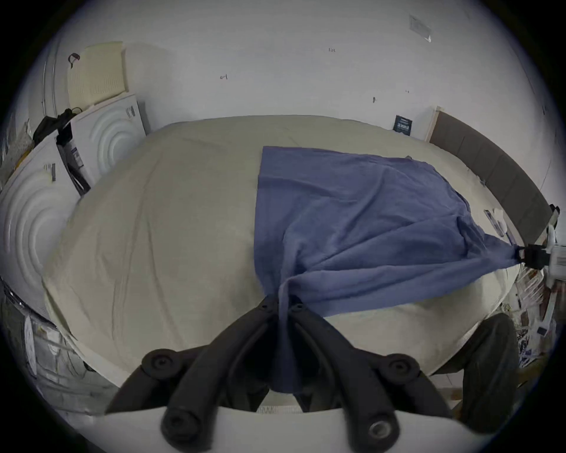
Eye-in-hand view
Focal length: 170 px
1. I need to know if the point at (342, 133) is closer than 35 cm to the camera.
no
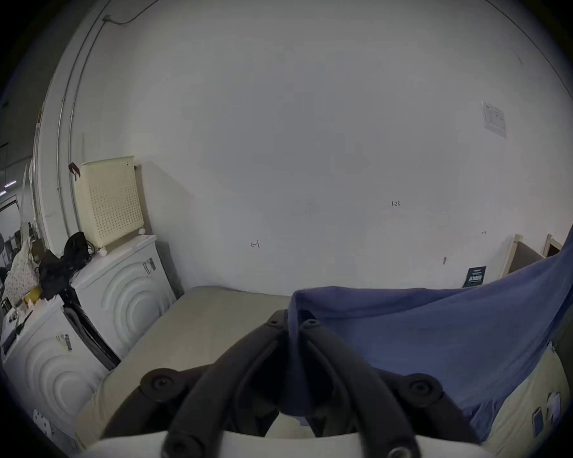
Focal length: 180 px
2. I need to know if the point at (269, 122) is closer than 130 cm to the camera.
yes
